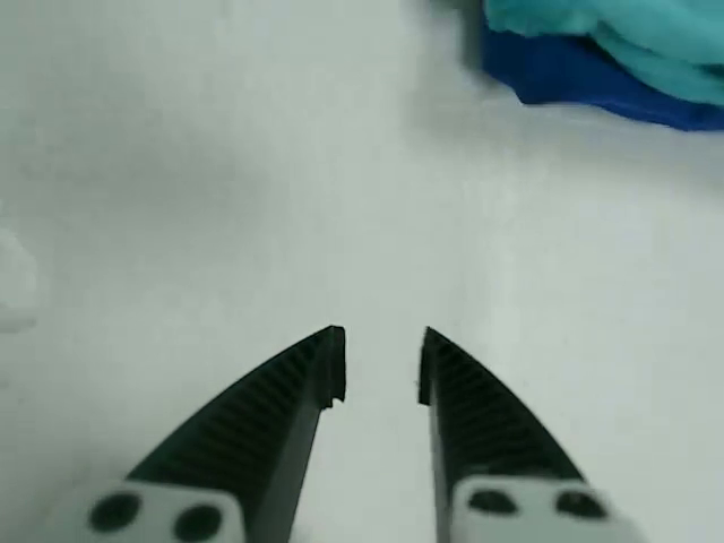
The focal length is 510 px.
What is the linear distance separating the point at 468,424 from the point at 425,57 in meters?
0.154

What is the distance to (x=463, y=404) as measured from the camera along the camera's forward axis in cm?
10.3

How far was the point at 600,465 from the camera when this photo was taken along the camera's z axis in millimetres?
227

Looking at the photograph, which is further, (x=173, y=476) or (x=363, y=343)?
(x=363, y=343)

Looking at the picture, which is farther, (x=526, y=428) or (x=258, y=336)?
(x=258, y=336)

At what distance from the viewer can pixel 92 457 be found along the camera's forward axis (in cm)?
22.5

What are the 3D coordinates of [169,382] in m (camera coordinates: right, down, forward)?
(-0.088, 0.048, 0.220)

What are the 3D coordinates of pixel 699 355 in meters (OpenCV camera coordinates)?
(0.140, 0.036, 0.220)

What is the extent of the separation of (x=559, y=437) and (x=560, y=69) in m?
0.152

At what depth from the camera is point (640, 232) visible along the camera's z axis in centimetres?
21.2

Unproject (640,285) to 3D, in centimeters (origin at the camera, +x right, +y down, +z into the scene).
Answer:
(11.2, 0.6, 21.6)

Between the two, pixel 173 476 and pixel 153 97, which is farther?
pixel 153 97

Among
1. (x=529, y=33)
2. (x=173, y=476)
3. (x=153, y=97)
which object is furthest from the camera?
(x=153, y=97)

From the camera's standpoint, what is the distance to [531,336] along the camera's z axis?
0.718 ft

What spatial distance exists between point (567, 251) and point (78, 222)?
0.662ft

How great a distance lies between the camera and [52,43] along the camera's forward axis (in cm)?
19.9

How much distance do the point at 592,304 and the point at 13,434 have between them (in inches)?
10.14

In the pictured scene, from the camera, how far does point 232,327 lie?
0.712 ft

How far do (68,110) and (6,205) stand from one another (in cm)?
4.7

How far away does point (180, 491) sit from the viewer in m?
0.077

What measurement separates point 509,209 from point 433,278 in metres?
0.042

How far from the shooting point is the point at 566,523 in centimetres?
7.2

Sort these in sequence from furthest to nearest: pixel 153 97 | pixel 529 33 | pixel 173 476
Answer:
pixel 153 97
pixel 529 33
pixel 173 476
